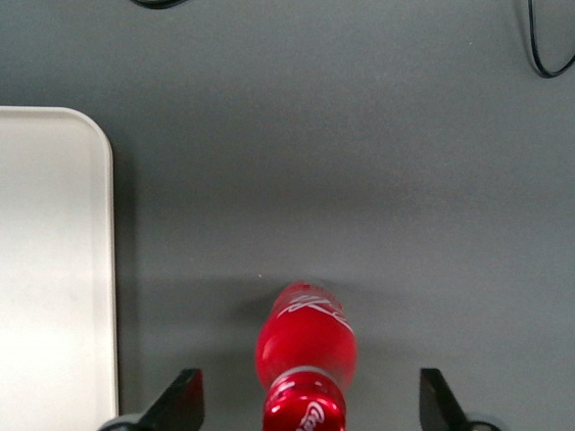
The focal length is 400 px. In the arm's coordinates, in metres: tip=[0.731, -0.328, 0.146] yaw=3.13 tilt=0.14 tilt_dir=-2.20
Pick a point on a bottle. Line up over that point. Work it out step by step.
Bottle: at (305, 349)
Spot straight below the gripper: (306, 377)
Error right in the picture ≈ 0.000 m
Error up in the picture ≈ 0.009 m
Picture right, in the arm's axes = (cos(yaw), sin(yaw)) = (cos(3.13), sin(3.13)) = (-1.000, 0.012)
Picture up, in the arm's axes = (-sin(yaw), cos(yaw)) = (-0.012, -1.000)
Move = error right · picture right + error up · picture up = 0.000 · (-1.000, 0.012) + 0.009 · (-0.012, -1.000) = (0.000, -0.009) m
Goal = tip + move = (0.731, -0.328) + (0.000, -0.009) = (0.731, -0.337) m
Distance to move = √(0.000² + (-0.009)²) = 0.009 m
Lined up to begin with (within 0.02 m)? 0.009 < 0.02, so yes
